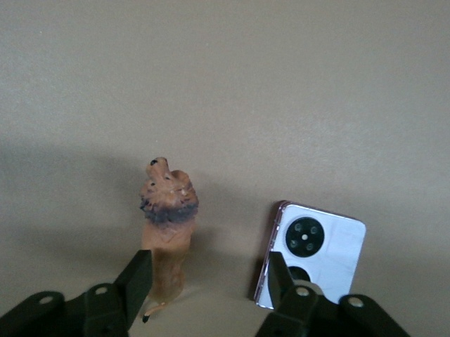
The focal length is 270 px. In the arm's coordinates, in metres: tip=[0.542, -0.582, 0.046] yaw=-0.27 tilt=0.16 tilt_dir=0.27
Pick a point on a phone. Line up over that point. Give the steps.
Phone: pixel (314, 255)
Spot straight below the gripper: (205, 251)
Offset right in the picture ≈ 0.082 m
Offset up in the picture ≈ -0.003 m
Picture right, in the arm's axes = (cos(yaw), sin(yaw)) = (cos(-0.27), sin(-0.27)) = (0.964, -0.267)
Picture up, in the arm's axes = (-sin(yaw), cos(yaw)) = (0.267, 0.964)
Move = offset right * picture right + offset up * picture up = 0.082 * (0.964, -0.267) + (-0.003) * (0.267, 0.964) = (0.078, -0.025) m
Target = tip + move = (0.542, -0.582) + (0.078, -0.025) = (0.620, -0.607) m
Distance to move = sqrt(0.078^2 + (-0.025)^2) = 0.082 m
Lined up before moving (within 0.02 m)? 0.082 >= 0.02, so no
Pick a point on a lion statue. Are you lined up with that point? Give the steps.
Lion statue: pixel (166, 232)
Spot straight below the gripper: (205, 251)
Offset right in the picture ≈ -0.024 m
Offset up in the picture ≈ 0.029 m
Picture right, in the arm's axes = (cos(yaw), sin(yaw)) = (cos(-0.27), sin(-0.27)) = (0.964, -0.267)
Picture up, in the arm's axes = (-sin(yaw), cos(yaw)) = (0.267, 0.964)
Move = offset right * picture right + offset up * picture up = -0.024 * (0.964, -0.267) + 0.029 * (0.267, 0.964) = (-0.015, 0.034) m
Target = tip + move = (0.542, -0.582) + (-0.015, 0.034) = (0.527, -0.548) m
Distance to move = sqrt((-0.015)^2 + 0.034^2) = 0.037 m
Lined up (within 0.02 m)? 0.037 >= 0.02, so no
